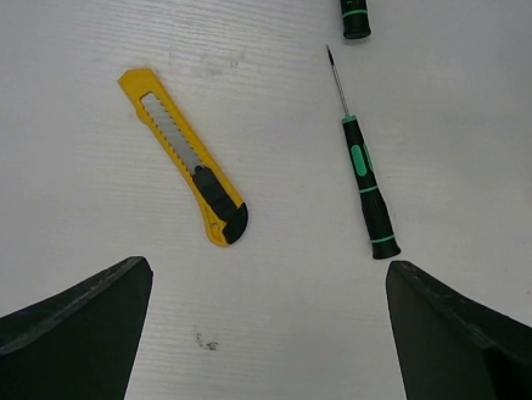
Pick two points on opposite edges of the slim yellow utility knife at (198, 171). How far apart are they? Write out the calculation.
Real size ≈ 12.6 cm
Edge pixels: (139, 68), (237, 239)
Size in the image = √((237 − 139)² + (239 − 68)²) = 197 px
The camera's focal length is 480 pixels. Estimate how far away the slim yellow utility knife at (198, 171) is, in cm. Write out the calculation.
Distance = focal length × real size ÷ size in the image = 480 × 12.6 ÷ 197 = 30.7 cm
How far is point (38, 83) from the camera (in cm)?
30.0
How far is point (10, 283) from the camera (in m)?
0.31
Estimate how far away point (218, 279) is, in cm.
32.6
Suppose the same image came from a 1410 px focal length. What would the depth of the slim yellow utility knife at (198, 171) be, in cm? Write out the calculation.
Distance = focal length × real size ÷ size in the image = 1410 × 12.6 ÷ 197 = 90.2 cm
